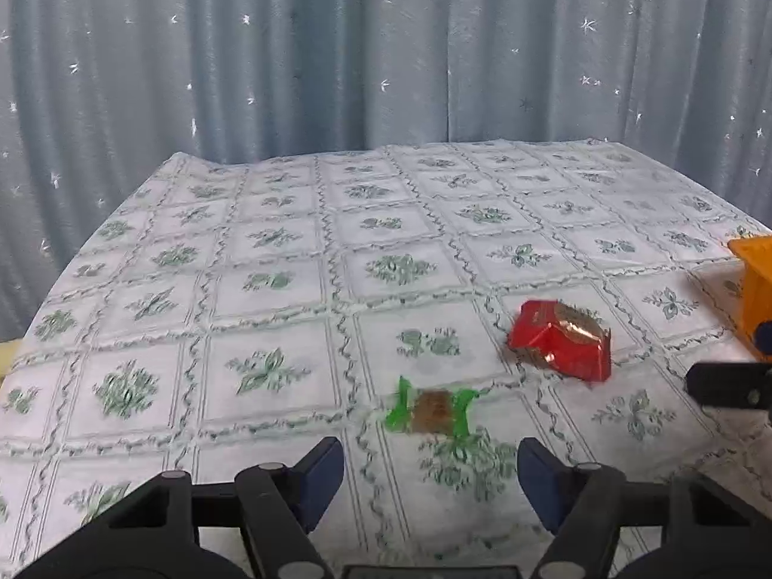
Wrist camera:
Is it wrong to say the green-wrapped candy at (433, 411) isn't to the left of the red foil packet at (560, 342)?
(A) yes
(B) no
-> A
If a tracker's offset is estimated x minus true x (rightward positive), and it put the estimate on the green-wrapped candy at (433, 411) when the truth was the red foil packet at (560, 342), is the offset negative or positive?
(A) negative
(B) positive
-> A
